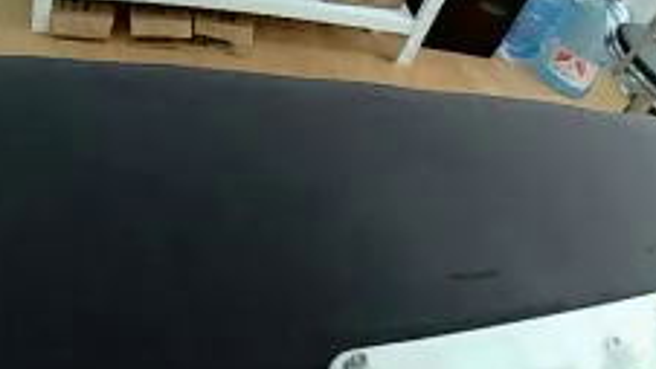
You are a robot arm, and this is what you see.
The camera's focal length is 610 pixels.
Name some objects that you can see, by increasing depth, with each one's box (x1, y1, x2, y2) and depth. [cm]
1. cardboard box: [49, 0, 116, 41], 133.2 cm
2. cardboard box: [128, 3, 192, 41], 145.5 cm

